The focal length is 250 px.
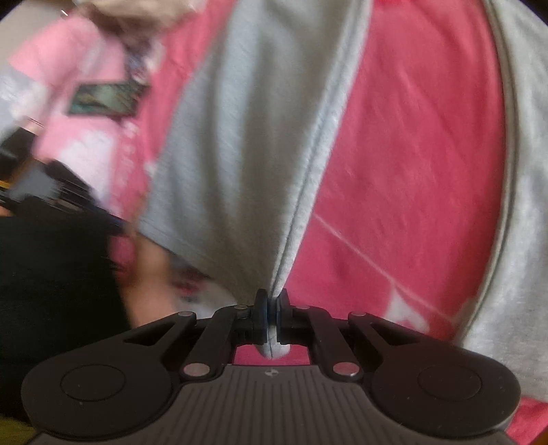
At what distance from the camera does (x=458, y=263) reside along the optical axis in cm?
12.0

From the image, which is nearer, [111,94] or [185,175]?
[185,175]

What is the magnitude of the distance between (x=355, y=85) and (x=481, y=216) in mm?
119

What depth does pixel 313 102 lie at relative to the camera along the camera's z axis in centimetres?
14.1

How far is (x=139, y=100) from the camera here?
0.359 meters

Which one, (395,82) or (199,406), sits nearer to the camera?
(199,406)

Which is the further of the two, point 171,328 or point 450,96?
point 450,96

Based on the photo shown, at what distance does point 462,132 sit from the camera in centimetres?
11.6

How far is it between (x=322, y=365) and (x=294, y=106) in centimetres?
14.5

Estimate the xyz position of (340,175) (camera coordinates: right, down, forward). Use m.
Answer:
(0.047, -0.038, 0.166)

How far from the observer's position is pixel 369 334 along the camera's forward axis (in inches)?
2.85

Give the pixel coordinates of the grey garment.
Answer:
(246, 154)

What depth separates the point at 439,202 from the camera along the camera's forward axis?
12.7 cm

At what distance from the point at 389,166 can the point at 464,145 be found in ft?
0.177

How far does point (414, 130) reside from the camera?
0.136 meters

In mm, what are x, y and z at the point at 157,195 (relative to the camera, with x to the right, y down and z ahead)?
(-107, -34, 222)

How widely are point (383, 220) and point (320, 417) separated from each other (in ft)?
0.434

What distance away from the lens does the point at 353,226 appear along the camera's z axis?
16.3 cm
